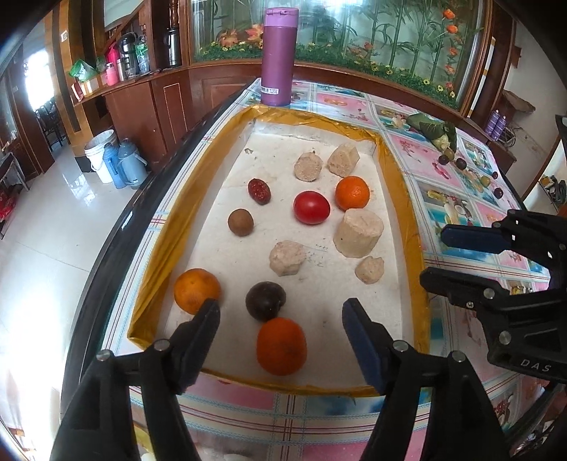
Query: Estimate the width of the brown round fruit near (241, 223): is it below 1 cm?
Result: No.
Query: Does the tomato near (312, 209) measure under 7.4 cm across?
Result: Yes.
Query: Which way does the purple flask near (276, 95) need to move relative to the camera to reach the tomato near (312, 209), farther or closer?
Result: Closer.
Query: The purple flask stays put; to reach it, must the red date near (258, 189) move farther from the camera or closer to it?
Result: Farther.
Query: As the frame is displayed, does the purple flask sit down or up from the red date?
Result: Up.
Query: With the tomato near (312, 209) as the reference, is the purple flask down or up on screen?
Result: Up.
